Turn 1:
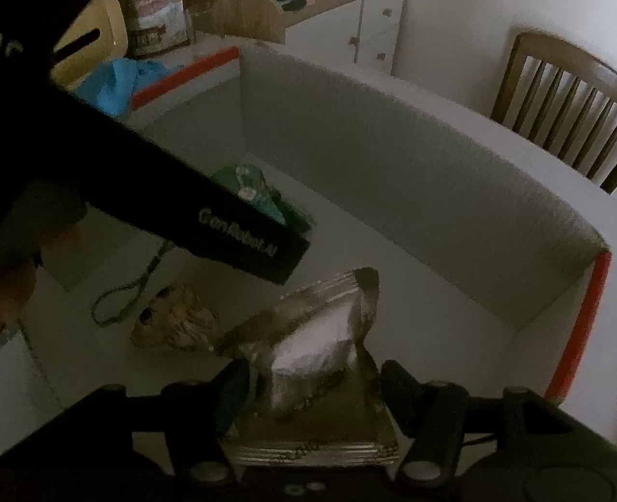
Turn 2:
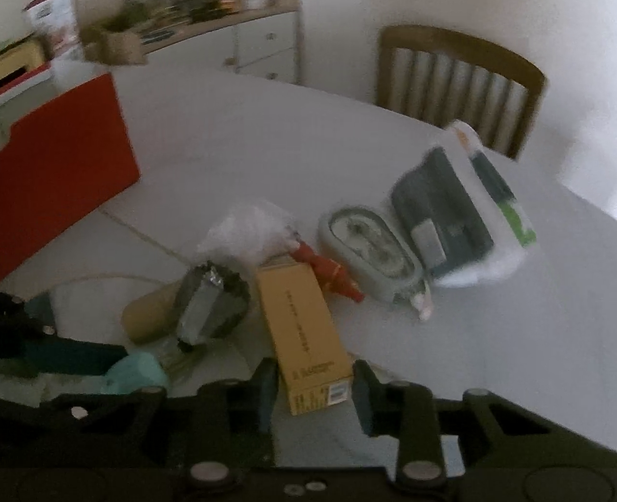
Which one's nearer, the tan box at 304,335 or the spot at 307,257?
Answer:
the tan box at 304,335
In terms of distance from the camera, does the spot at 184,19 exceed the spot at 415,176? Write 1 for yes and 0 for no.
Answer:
1
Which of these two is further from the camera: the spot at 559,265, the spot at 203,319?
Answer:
the spot at 559,265
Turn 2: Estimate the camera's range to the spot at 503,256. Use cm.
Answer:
17.8 cm
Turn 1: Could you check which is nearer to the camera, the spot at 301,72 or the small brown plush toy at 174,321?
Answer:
the small brown plush toy at 174,321
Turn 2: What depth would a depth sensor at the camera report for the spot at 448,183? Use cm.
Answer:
21.6 cm
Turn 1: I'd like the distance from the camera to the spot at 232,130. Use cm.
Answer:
28.0 cm
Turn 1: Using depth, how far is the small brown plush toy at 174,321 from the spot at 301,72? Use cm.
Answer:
17.5 cm
